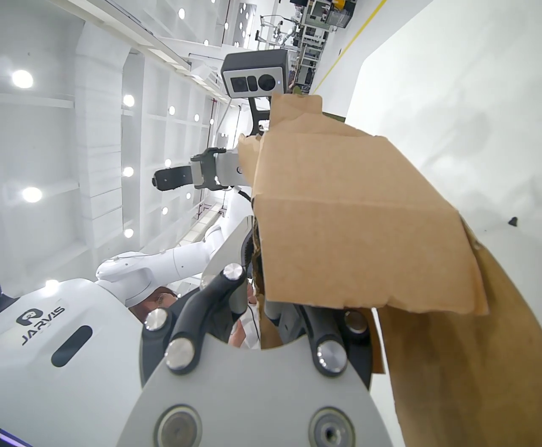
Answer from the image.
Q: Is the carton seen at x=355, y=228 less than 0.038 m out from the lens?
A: No
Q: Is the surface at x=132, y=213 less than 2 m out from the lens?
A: No
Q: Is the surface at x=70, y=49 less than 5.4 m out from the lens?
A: Yes
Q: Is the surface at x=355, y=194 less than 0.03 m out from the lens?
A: No
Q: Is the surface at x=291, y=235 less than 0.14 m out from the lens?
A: Yes
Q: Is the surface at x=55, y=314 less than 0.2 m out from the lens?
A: No
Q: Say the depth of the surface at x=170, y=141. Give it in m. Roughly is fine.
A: That's 5.1 m.
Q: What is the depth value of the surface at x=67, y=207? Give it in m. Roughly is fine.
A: The camera is 3.4 m from the surface at x=67, y=207.
